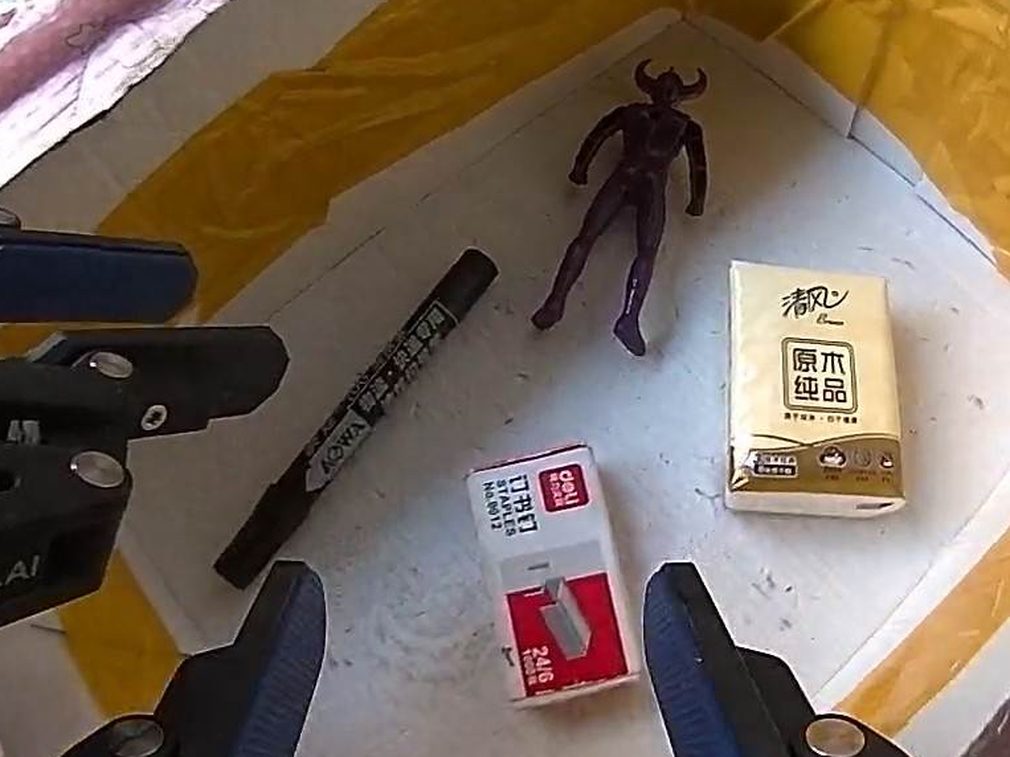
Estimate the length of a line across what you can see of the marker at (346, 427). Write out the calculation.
True size ≈ 13.4 cm
Endpoints: (227, 578), (484, 254)
Size in pixels = √((484 - 227)² + (578 - 254)²) = 414 px
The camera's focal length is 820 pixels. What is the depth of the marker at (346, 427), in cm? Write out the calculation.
Depth = focal length × true size / size in pixels = 820 × 13.4 / 414 = 26.5 cm
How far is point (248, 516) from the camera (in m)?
0.26
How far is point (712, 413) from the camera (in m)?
0.25
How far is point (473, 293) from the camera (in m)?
0.27
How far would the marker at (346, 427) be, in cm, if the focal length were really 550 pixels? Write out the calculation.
Depth = focal length × true size / size in pixels = 550 × 13.4 / 414 = 17.8 cm
